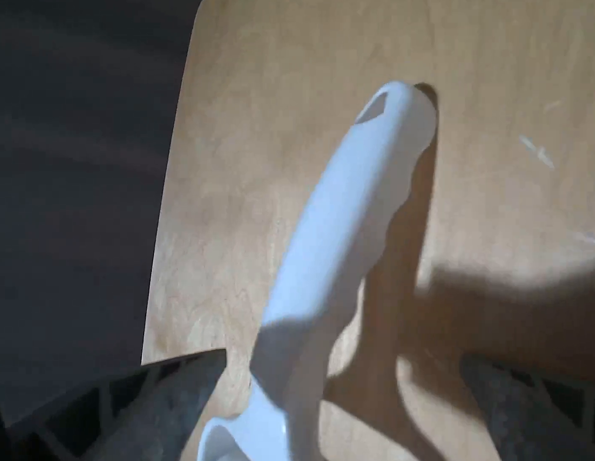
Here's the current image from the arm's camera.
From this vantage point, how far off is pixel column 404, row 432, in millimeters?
129 millimeters.
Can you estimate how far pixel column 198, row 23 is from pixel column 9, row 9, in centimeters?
66.3 centimeters.
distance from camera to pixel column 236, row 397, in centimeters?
23.4 centimeters.
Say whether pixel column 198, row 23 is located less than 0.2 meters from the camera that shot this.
No.
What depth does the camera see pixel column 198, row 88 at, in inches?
14.0 inches.
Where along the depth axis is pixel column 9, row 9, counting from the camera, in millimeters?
765 millimeters.
